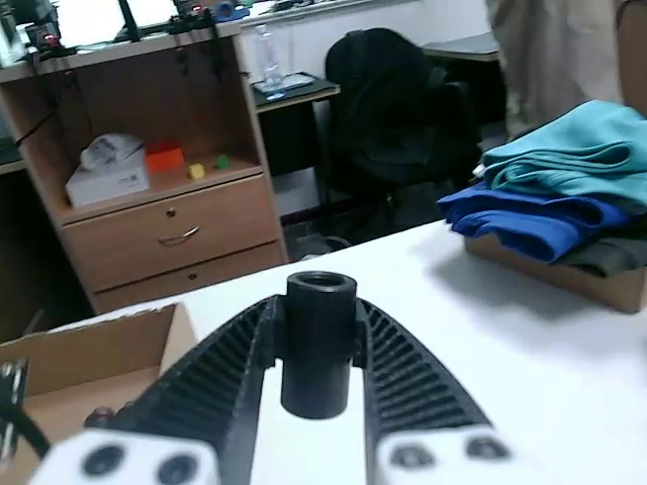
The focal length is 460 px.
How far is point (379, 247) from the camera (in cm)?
43.2
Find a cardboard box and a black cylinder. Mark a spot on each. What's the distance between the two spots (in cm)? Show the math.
Cardboard box: at (88, 368), depth ≈ 33.4 cm
Black cylinder: at (319, 300), depth ≈ 12.3 cm
Offset across the image ≈ 18.6 cm
Depth offset = 33.4 − 12.3 = 21.1 cm
Total distance = √(offset across the image² + depth offset²) = √(18.6² + 21.1²) = 28.1 cm
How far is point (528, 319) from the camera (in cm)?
31.2
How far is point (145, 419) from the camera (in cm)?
8.3
